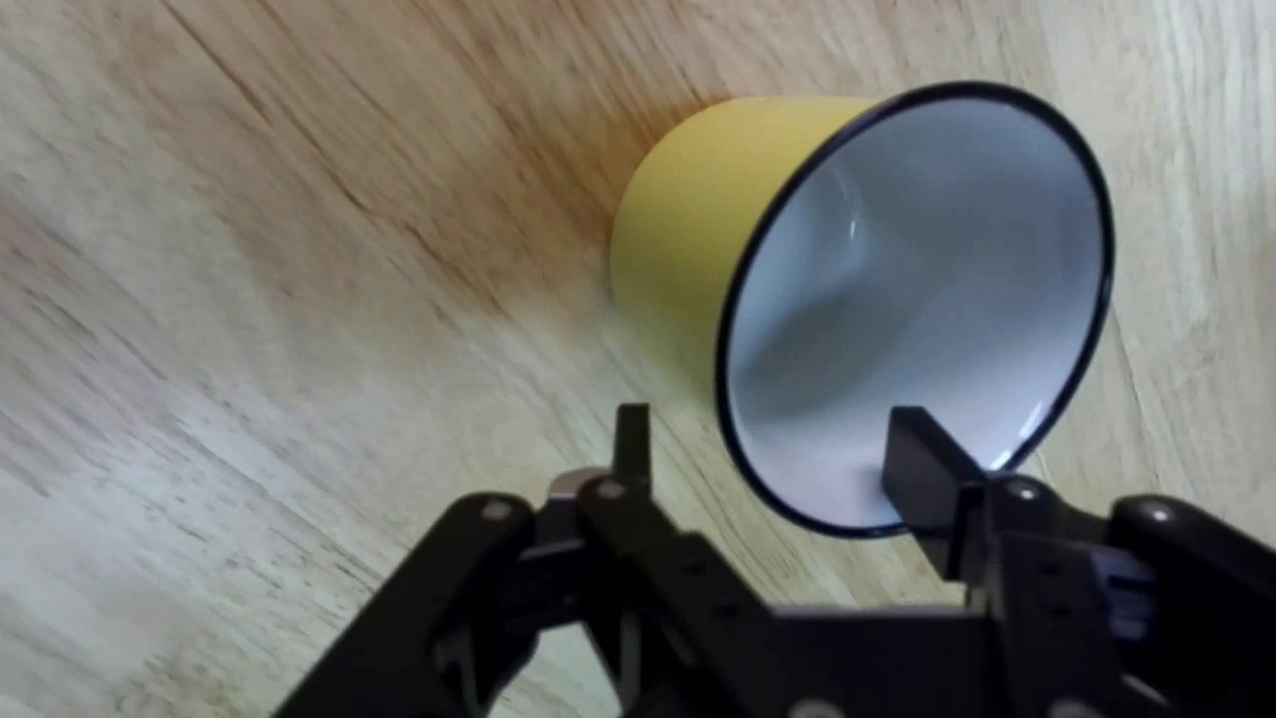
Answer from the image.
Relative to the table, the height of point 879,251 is 2cm.
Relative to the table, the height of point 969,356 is 6cm.
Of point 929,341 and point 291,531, point 291,531 is lower.
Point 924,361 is 5cm above the table.
